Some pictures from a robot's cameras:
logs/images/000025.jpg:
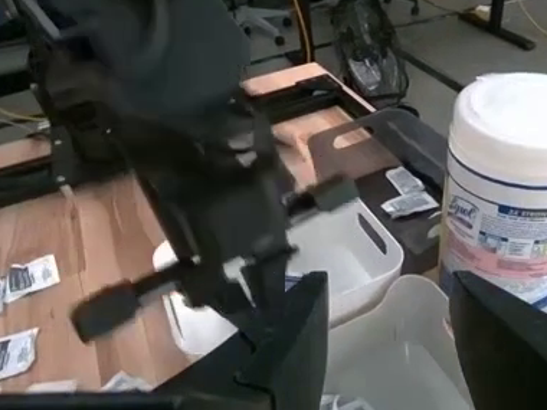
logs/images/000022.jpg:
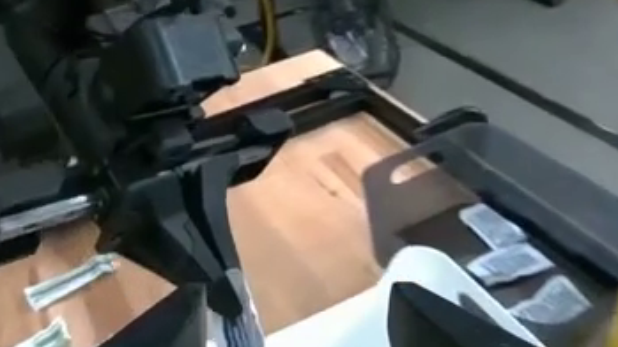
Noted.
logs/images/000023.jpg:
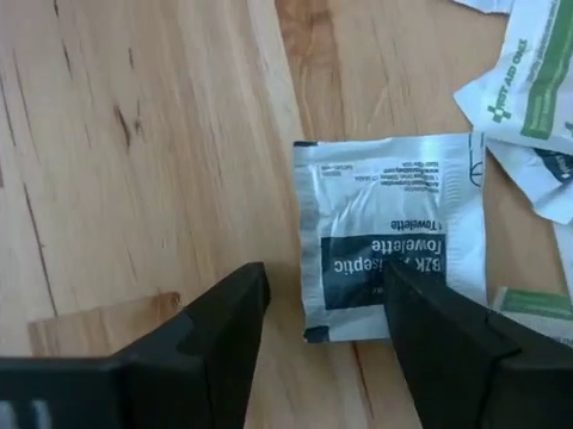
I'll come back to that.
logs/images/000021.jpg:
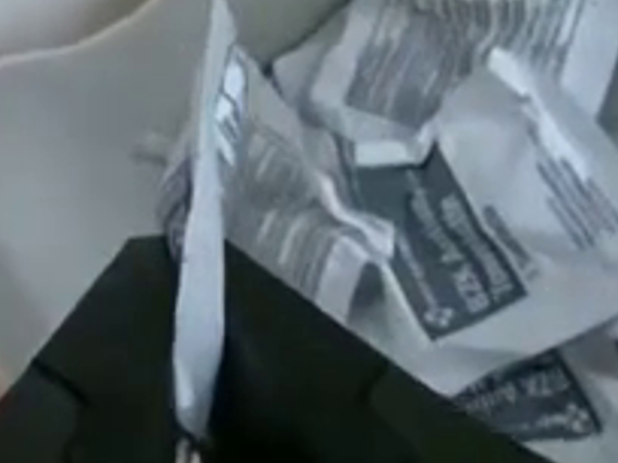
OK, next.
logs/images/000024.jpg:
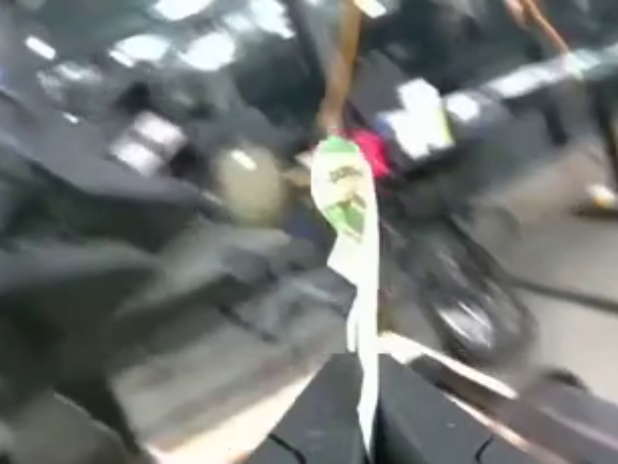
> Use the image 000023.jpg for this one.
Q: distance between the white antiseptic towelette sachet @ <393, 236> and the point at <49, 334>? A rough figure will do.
Approx. 9 cm
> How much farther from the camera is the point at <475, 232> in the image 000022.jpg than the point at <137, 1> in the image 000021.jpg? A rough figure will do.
34 cm
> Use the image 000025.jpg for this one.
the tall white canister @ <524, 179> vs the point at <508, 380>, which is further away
The tall white canister @ <524, 179>
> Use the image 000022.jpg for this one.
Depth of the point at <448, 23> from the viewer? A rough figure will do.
Approx. 290 cm
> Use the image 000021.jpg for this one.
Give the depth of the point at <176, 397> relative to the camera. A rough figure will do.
Approx. 7 cm
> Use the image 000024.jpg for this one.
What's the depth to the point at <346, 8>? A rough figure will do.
Approx. 372 cm
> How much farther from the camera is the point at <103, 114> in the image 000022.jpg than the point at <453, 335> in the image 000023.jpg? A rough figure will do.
20 cm
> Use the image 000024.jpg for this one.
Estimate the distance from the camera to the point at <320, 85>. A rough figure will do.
Approx. 373 cm
